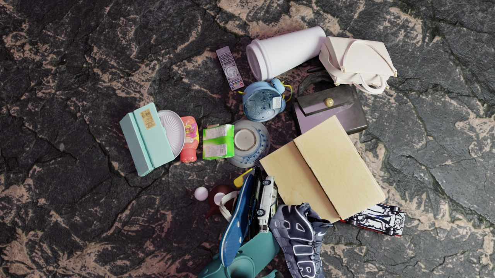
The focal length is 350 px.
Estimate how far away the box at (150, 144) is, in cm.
103.8
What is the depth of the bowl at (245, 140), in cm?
103.7
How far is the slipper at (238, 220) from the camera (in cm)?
92.0
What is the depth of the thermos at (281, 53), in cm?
105.4
